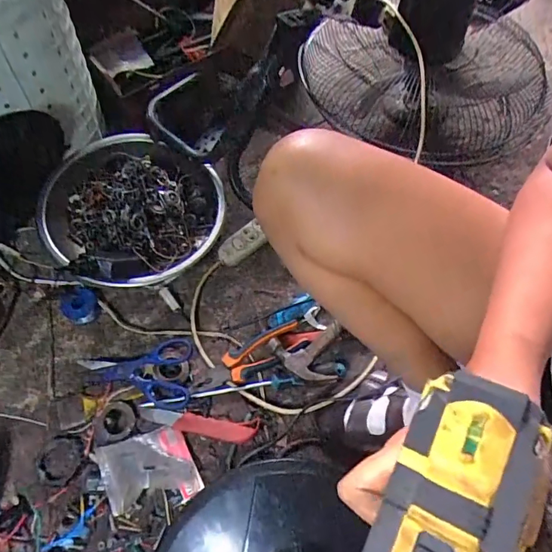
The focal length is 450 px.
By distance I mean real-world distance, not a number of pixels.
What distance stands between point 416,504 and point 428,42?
845 mm

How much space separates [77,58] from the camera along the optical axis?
2.392 ft

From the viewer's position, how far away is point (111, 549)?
22.72 inches

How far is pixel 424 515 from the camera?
0.585ft

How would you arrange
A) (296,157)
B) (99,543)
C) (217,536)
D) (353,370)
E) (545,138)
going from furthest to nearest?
(545,138) > (353,370) > (99,543) > (217,536) > (296,157)

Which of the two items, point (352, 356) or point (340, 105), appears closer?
point (352, 356)

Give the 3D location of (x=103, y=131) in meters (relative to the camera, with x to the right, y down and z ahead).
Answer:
(-0.316, -0.265, 0.823)

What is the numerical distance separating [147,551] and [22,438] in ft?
0.790

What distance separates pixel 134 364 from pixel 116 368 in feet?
0.108

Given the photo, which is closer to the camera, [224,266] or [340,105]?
[224,266]

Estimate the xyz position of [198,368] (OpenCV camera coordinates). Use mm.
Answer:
(-119, 141, 691)

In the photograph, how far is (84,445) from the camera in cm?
63.1

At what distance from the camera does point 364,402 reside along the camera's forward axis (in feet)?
2.082

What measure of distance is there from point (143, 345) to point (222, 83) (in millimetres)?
487

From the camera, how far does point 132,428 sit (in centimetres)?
64.4

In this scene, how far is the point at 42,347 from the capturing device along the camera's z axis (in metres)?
0.724

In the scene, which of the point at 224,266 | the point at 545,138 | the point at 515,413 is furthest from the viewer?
the point at 545,138

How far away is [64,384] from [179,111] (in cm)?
53.8

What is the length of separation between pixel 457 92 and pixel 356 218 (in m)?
0.554

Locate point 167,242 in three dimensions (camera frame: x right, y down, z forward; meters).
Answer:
(-0.182, -0.056, 0.755)

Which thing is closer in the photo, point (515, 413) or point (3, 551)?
point (515, 413)

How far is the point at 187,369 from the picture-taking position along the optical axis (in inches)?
26.75

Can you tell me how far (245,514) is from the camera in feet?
1.705
